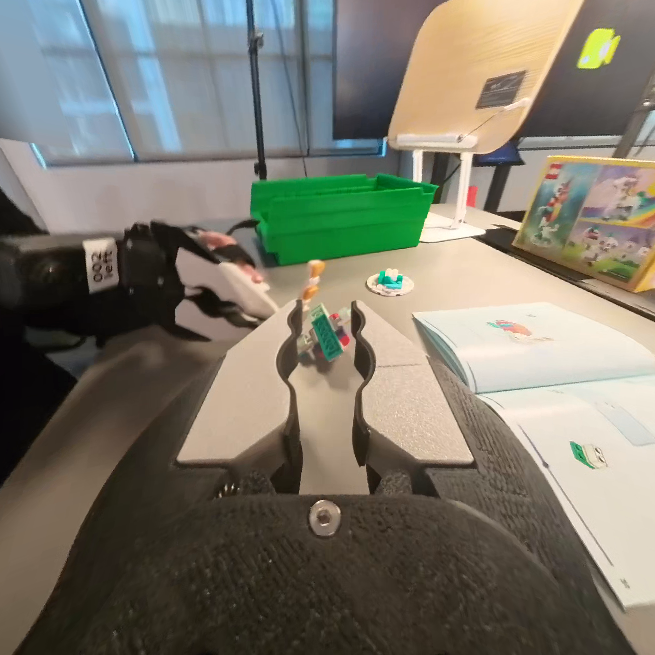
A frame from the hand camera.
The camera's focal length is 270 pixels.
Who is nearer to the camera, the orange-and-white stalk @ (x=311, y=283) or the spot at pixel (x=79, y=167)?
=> orange-and-white stalk @ (x=311, y=283)
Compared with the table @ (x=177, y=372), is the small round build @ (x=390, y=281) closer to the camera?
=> no
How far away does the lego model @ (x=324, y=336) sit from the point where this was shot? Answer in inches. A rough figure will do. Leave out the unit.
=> 10
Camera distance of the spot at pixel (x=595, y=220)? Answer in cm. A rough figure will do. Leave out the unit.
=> 38
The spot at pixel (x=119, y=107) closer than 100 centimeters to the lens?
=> no
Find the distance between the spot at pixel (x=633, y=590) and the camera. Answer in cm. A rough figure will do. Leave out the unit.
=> 12
